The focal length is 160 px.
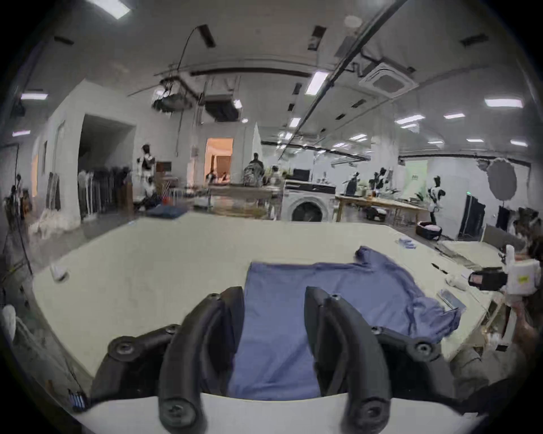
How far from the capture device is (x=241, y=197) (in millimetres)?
1805

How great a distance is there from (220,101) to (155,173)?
3.181 m

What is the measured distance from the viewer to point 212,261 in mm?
547

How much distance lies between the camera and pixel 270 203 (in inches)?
79.90

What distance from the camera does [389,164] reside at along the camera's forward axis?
562.3 cm

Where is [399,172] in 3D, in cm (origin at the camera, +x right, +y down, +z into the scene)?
(585.8, -206.8, 569.8)

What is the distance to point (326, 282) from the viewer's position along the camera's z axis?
48.5 centimetres

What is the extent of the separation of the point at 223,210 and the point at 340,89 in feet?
24.419

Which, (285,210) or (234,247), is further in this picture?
(285,210)

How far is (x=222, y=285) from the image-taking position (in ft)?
1.411

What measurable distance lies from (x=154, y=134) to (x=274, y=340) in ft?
20.801

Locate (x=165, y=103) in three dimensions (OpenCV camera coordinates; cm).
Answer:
(-368.1, -396.3, 385.9)

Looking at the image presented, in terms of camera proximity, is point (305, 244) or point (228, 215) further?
point (228, 215)

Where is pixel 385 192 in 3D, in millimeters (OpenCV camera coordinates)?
(3282, -729, 3869)

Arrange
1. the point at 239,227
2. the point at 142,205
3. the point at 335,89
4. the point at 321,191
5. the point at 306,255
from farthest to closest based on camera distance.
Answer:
the point at 335,89, the point at 142,205, the point at 321,191, the point at 239,227, the point at 306,255

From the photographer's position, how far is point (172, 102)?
3.896 meters

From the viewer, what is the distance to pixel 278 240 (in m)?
0.813

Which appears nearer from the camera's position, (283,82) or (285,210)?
(285,210)

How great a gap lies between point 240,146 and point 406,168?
6493 mm

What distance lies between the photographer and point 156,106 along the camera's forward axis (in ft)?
12.733

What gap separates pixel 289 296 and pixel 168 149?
667.9 centimetres

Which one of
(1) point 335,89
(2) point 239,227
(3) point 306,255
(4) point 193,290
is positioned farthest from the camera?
(1) point 335,89

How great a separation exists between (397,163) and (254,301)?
26.974 feet
